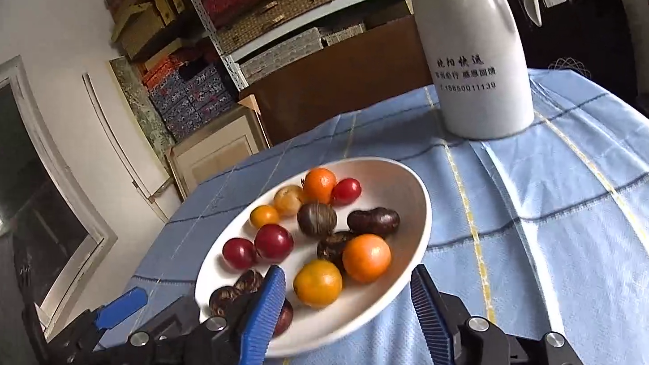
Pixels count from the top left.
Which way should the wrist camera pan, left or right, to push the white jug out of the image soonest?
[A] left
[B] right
A
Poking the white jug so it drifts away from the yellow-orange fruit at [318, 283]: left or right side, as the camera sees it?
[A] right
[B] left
B
